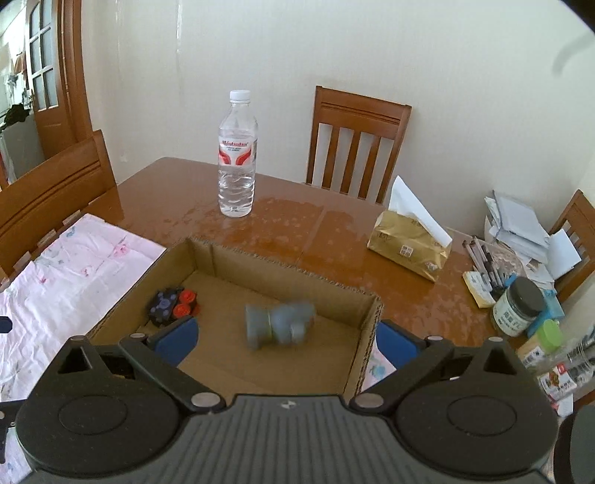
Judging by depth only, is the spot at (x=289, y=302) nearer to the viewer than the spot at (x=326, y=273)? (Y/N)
Y
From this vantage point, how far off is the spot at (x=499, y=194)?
The camera is 93.8 cm from the spot at (x=499, y=194).
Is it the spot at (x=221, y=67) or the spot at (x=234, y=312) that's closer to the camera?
The spot at (x=234, y=312) is nearer.
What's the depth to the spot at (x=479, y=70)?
I'd estimate 69.4 cm.
